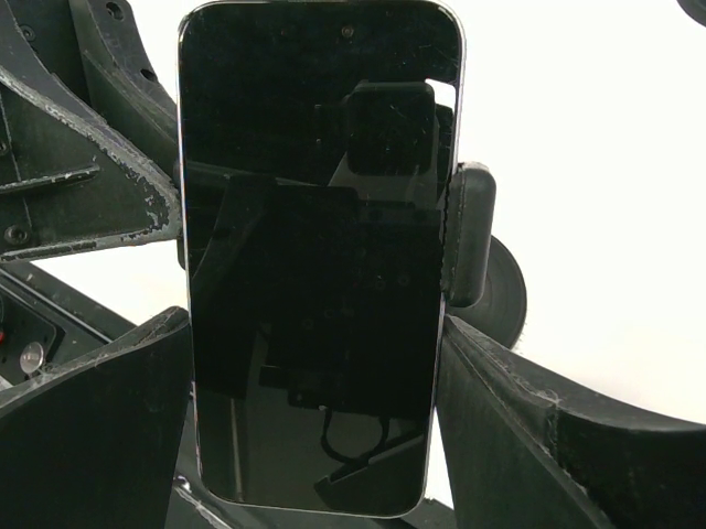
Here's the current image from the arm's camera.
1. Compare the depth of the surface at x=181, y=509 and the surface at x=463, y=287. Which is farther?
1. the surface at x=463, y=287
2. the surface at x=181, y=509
2.
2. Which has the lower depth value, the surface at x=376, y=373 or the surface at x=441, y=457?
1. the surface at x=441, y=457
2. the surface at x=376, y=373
2.
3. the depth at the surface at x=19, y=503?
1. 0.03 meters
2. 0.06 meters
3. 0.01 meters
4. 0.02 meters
2.
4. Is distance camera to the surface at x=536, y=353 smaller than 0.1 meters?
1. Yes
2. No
2.
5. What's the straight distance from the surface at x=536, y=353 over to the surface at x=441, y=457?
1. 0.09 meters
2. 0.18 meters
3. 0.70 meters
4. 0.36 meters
1.
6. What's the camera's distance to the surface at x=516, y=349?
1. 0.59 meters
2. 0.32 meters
2.
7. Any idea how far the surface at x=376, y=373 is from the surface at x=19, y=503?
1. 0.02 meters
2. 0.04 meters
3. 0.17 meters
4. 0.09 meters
4.
